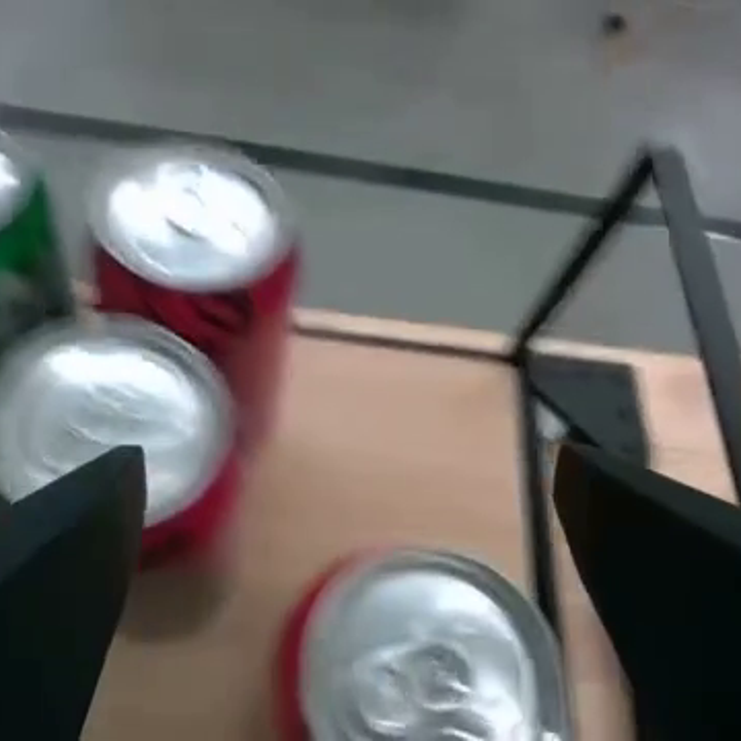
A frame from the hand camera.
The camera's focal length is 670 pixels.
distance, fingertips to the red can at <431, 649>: 5.3 centimeters.
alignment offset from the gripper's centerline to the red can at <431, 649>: 1.6 centimeters right, then 4.8 centimeters down.
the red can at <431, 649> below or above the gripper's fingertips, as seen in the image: Below.
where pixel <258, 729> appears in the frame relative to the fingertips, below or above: Below.
